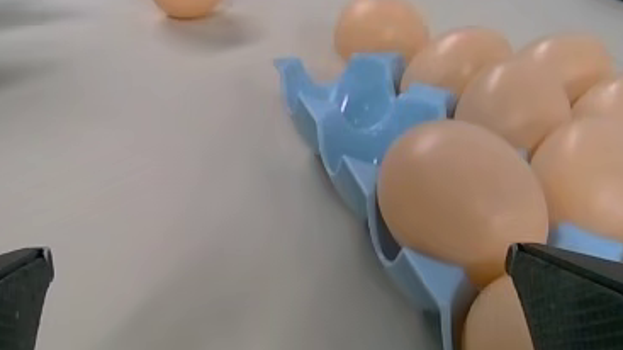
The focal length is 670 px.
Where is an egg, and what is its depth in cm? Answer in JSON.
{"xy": [457, 194], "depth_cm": 18.3}
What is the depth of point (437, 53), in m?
0.278
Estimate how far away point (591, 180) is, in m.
0.202
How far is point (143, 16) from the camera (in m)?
0.397
